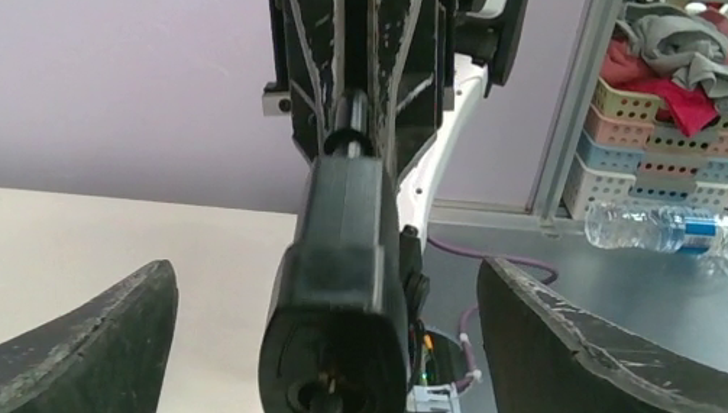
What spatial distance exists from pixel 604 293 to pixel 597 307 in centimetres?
3.1

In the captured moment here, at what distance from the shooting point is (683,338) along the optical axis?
674 millimetres

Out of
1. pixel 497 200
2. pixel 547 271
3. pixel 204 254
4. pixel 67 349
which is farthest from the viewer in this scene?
pixel 497 200

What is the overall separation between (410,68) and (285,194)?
25.85 inches

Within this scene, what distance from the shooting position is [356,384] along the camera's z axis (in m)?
0.111

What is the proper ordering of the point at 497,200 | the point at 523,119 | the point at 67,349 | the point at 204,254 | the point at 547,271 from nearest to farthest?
the point at 67,349, the point at 204,254, the point at 547,271, the point at 523,119, the point at 497,200

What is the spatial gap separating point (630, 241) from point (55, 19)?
75.4cm

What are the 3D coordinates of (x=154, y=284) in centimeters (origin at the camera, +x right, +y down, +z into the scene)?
(-4.3, 1.6, 12.7)

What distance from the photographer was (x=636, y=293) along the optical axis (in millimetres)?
732

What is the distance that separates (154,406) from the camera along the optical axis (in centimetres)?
13.0

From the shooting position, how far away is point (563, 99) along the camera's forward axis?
30.95 inches

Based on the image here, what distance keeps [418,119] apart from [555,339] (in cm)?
13.5

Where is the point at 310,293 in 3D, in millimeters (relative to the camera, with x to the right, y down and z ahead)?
(-9, 15, 107)

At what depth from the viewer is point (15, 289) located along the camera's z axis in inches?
24.32

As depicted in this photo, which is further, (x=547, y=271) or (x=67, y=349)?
(x=547, y=271)

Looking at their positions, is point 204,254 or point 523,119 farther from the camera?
point 523,119

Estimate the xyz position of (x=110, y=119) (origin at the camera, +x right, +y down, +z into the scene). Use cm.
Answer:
(-32.8, -11.2, 78.8)

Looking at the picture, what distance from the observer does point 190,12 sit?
722mm

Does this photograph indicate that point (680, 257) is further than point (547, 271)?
Yes

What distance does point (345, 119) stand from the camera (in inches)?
7.13

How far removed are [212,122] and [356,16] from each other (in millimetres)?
610

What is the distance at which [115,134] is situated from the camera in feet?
2.618

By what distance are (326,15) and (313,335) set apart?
12.4 centimetres
